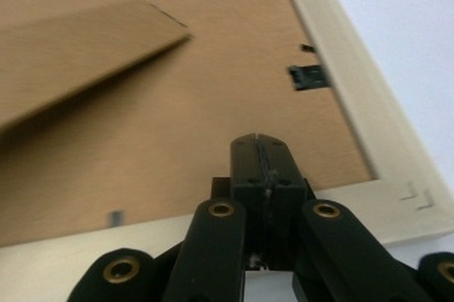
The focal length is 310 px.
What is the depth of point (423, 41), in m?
0.178
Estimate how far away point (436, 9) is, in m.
0.193
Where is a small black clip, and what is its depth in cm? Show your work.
Pixel: (308, 77)
Endpoints: (291, 77), (325, 77)
Apparent size = 325 - 291 = 34 px
True size ≈ 1.8 cm
Distance = focal length × true size / apparent size = 310 × 1.8 / 34 = 16.4 cm
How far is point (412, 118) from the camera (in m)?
0.151
